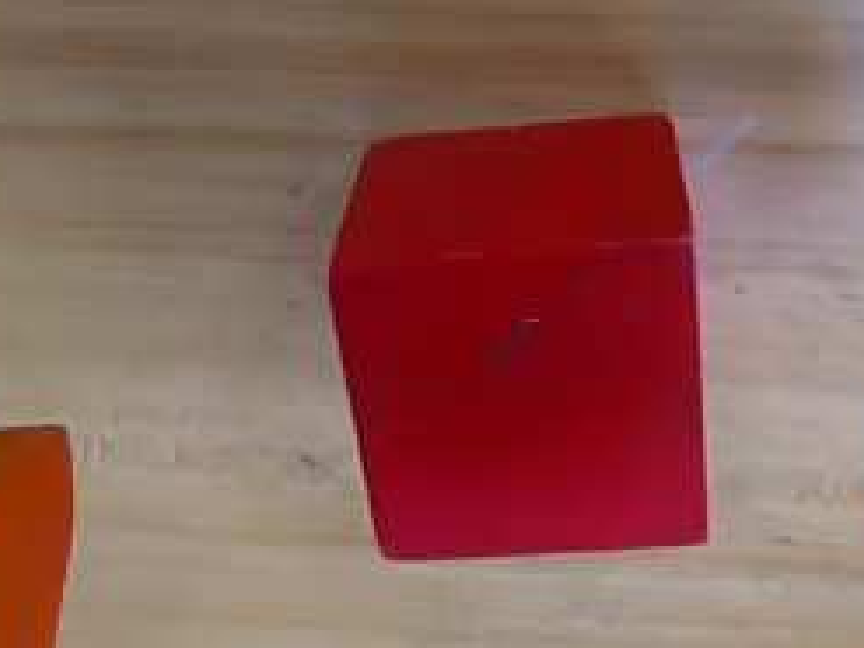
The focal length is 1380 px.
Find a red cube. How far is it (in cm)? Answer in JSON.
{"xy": [512, 271], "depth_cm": 14.7}
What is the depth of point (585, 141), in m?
0.172
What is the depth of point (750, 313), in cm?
19.1
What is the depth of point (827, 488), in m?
0.204
